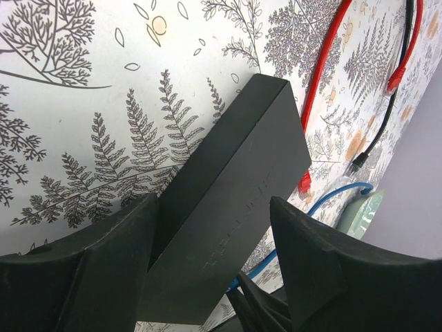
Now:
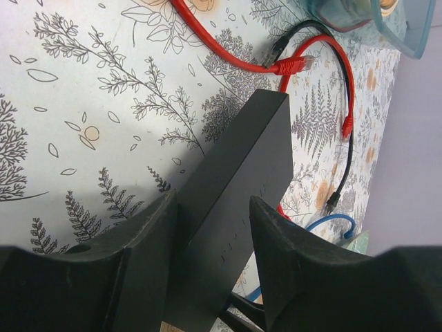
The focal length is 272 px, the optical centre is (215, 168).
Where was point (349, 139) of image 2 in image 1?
[393, 92]
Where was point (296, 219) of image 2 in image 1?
[326, 165]
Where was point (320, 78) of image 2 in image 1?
[386, 11]
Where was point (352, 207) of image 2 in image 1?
[375, 165]
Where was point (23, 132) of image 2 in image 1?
[91, 7]
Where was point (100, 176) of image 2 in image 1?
[162, 78]
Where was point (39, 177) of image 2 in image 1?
[103, 66]
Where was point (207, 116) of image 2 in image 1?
[272, 32]
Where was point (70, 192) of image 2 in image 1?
[131, 91]
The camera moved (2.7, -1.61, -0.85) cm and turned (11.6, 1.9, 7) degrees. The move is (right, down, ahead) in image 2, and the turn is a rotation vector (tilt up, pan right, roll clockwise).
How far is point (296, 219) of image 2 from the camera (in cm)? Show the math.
Match in image 1: (326, 165)
Lens distortion: small
Corrected for the turn = (326, 165) rotated by (-11.6, -1.9, -7) degrees = (319, 207)
Disparity in x = 319 - 296 = 23 px
Pixels from centre = 319 - 215 = 104 px
Depth = (focal length * move right - pixels from centre * move ahead) / disparity = (272 * 2.7 - 104 * (-0.85)) / 23 = (734.4 - (-88.4)) / 23 = 822.8 / 23 = 35.8 cm
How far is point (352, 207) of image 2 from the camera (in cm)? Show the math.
Match in image 1: (375, 165)
Lens distortion: small
Corrected for the turn = (375, 165) rotated by (-11.6, -1.9, -7) degrees = (367, 201)
Disparity in x = 367 - 352 = 15 px
Pixels from centre = 367 - 215 = 152 px
Depth = (focal length * move right - pixels from centre * move ahead) / disparity = (272 * 2.7 - 152 * (-0.85)) / 15 = (734.4 - (-129.2)) / 15 = 863.6 / 15 = 57.6 cm
